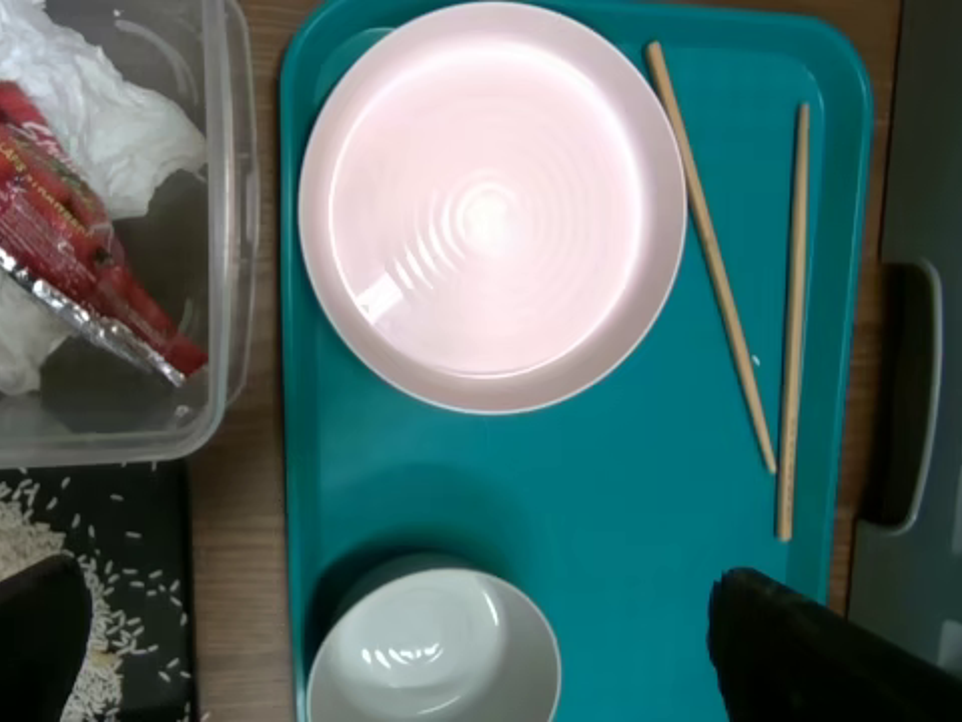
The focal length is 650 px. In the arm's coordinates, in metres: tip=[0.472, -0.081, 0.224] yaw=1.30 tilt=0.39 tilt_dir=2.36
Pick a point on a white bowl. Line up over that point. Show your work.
White bowl: at (437, 652)
Going straight down, the gripper lands at: (307, 378)
Gap right in the picture ≈ 0.068 m
Gap up in the picture ≈ -0.147 m
Picture right, in the arm's axes = (cos(yaw), sin(yaw)) = (cos(1.30), sin(1.30)) = (0.267, 0.964)
Picture up, in the arm's axes = (-sin(yaw), cos(yaw)) = (-0.964, 0.267)
Move = gap right × picture right + gap up × picture up = 0.068 × (0.267, 0.964) + (-0.147) × (-0.964, 0.267) = (0.160, 0.026) m
Goal = tip + move = (0.472, -0.081) + (0.160, 0.026) = (0.632, -0.055) m
Length of the move = √(0.160² + 0.026²) = 0.162 m
Lined up already (within 0.02 m)? 0.162 ≥ 0.02, so no
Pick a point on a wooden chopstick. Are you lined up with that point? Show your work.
Wooden chopstick: at (662, 79)
Going straight down, the gripper lands at: (307, 378)
Gap right in the picture ≈ 0.175 m
Gap up in the picture ≈ 0.149 m
Picture right, in the arm's axes = (cos(yaw), sin(yaw)) = (cos(1.30), sin(1.30)) = (0.267, 0.964)
Picture up, in the arm's axes = (-sin(yaw), cos(yaw)) = (-0.964, 0.267)
Move = gap right × picture right + gap up × picture up = 0.175 × (0.267, 0.964) + 0.149 × (-0.964, 0.267) = (-0.097, 0.208) m
Goal = tip + move = (0.472, -0.081) + (-0.097, 0.208) = (0.375, 0.127) m
Length of the move = √((-0.097)² + 0.208²) = 0.230 m
Lined up (within 0.02 m)? 0.230 ≥ 0.02, so no
